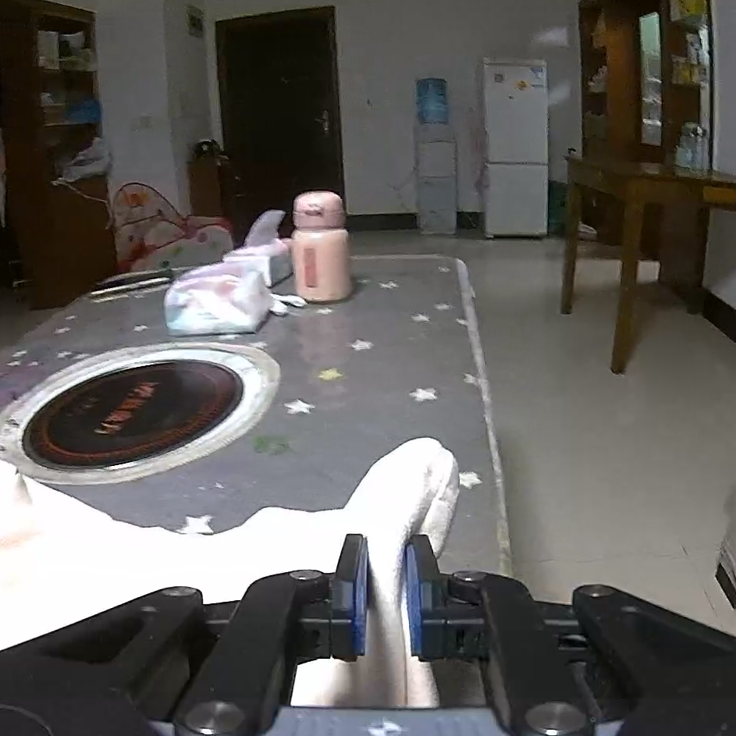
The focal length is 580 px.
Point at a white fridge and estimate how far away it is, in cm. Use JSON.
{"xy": [516, 84], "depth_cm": 382.2}
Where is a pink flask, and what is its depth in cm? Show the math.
Position in the image: (321, 240)
Endpoints: (315, 192), (324, 301)
Apparent size = √((324 - 315)² + (301 - 192)²) = 109 px
Physical size ≈ 15.3 cm
Depth = focal length × physical size / apparent size = 580 × 15.3 / 109 = 81.4 cm
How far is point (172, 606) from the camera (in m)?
0.08
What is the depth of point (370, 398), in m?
0.53
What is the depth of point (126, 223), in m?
3.86
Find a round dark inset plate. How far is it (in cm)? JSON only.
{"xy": [139, 412], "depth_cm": 54.0}
